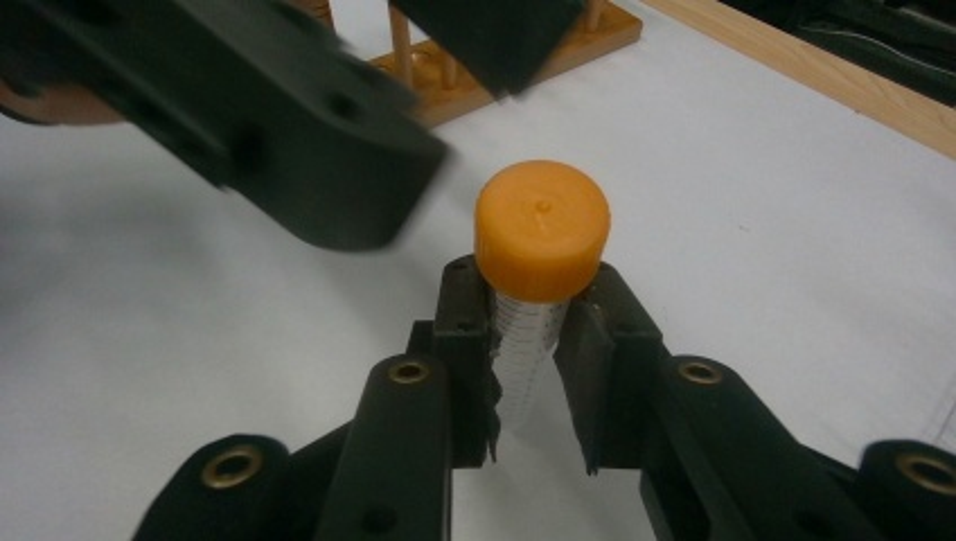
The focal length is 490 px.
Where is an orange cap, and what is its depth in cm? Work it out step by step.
Location: (542, 213)
Opposite edges: (539, 301), (545, 162)
Size in pixels = √((545 − 539)² + (301 − 162)²) = 139 px
Physical size ≈ 1.9 cm
Depth = focal length × physical size / size in pixels = 490 × 1.9 / 139 = 6.7 cm
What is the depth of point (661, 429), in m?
0.07
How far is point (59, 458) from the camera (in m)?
0.18
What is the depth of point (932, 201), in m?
0.27
